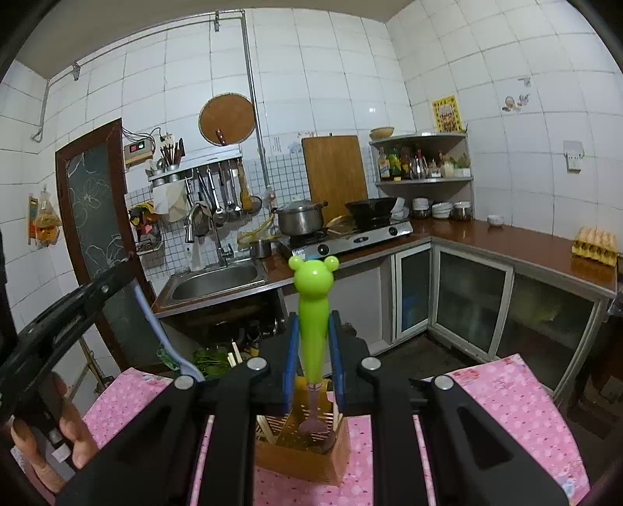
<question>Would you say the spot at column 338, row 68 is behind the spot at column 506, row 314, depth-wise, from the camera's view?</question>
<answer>Yep</answer>
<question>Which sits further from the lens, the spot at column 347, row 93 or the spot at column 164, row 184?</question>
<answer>spot at column 347, row 93</answer>
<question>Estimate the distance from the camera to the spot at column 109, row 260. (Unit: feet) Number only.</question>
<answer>3.9</answer>
